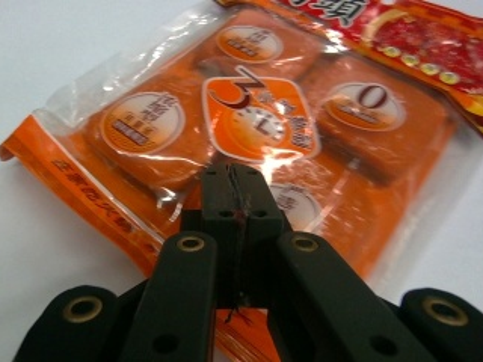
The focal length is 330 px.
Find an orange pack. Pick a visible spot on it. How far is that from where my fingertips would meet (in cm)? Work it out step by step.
Where the fingertips would meet: pixel (225, 202), depth ≈ 11.4 cm
Orange pack: pixel (292, 91), depth ≈ 16.0 cm
Ahead = object depth − fingertip depth = 16.0 − 11.4 = 4.6 cm
Right of the fingertips ≈ 3.6 cm
Down from the fingertips ≈ -5.1 cm
Straight-line distance = √(ahead² + right² + down²) = √(4.6² + 3.6² + (-5.1)²) = 7.8 cm
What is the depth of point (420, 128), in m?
0.156
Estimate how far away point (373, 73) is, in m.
0.171
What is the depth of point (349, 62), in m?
0.176
